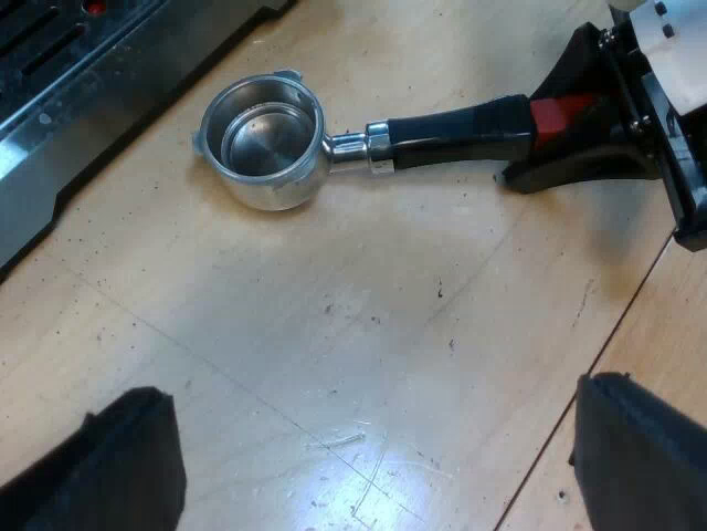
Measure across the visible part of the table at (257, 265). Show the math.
Physical size ~ 31.6 cm
Endpoints: (20, 265), (649, 265)
Size in pixels = 649 - 20 = 629 px
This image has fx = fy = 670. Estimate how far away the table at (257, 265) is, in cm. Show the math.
Depth = focal length * physical size / size in pixels = 670 * 31.6 / 629 = 33.7 cm
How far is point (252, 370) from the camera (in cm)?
31.0
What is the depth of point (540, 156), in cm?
33.2
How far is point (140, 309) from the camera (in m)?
0.314
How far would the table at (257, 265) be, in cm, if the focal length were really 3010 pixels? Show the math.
Depth = focal length * physical size / size in pixels = 3010 * 31.6 / 629 = 151.2 cm
